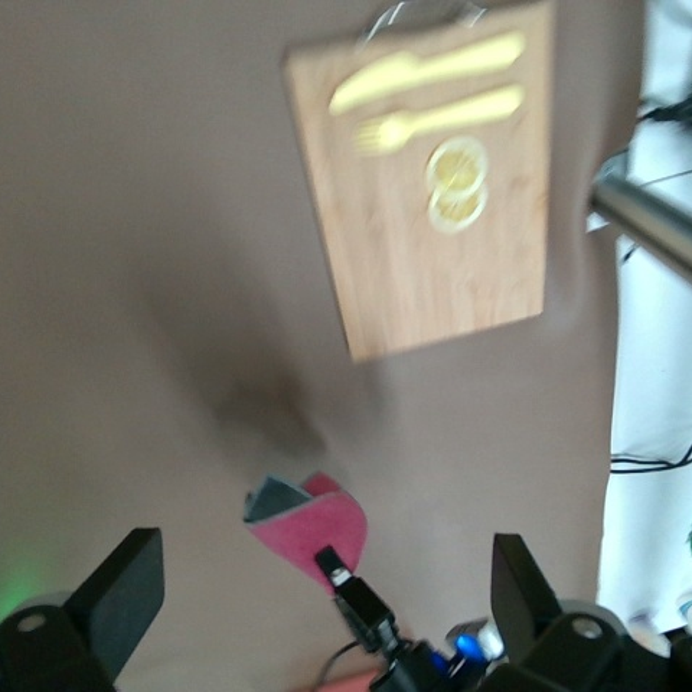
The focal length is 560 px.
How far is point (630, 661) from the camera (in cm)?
10.1
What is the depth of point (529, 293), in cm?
66.5
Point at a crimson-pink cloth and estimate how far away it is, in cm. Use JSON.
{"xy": [299, 532], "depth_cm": 54.8}
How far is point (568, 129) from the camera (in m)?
0.564
